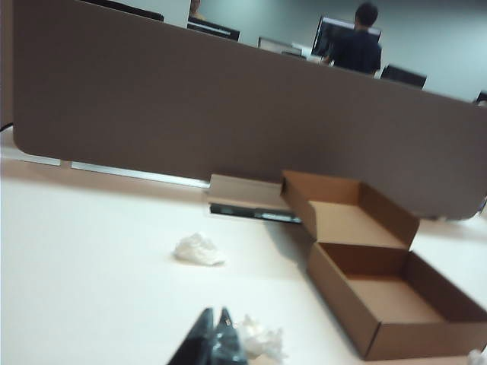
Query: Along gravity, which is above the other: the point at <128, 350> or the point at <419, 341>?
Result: the point at <419, 341>
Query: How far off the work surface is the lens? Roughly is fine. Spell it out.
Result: three hundred twenty-one millimetres
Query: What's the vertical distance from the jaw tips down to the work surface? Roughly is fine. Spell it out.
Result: two hundred fifty-two millimetres
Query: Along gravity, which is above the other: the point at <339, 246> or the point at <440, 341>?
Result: the point at <339, 246>
